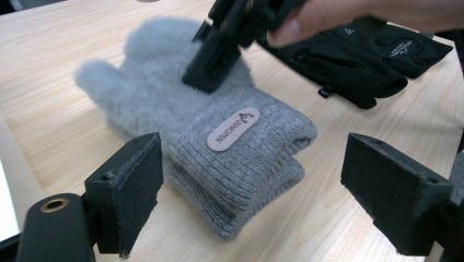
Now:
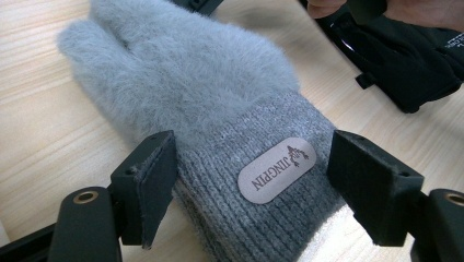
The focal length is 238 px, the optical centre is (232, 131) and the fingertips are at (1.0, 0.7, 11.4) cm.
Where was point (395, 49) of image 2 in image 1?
[345, 65]
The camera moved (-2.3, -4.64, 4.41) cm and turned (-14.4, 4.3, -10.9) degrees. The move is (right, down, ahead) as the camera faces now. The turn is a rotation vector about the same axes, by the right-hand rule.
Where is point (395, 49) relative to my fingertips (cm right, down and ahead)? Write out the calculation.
Same point in image 1: (345, 65)
Lens distortion: small
Corrected for the turn = (345, 65) rotated by (14.4, -4.3, 10.9) degrees = (350, 22)
Disparity in x = 350 - 395 = -45 px
Pixels from centre = 350 - 232 = 118 px
Depth = (focal length * move right - pixels from centre * move ahead) / disparity = (238 * (-2.3) - 118 * 4.41) / (-45) = (-547.4 - 520.38) / (-45) = -1067.78 / (-45) = 23.7 cm
Right of the camera ~ 16.4 cm
Down from the camera ~ -8.3 cm
From the fingertips = (right, down, depth) - fingertips = (16.4, -8.3, 23.7) - (1.0, 0.7, 11.4) = (15.4, -9.0, 12.3) cm
Between the fingers? no
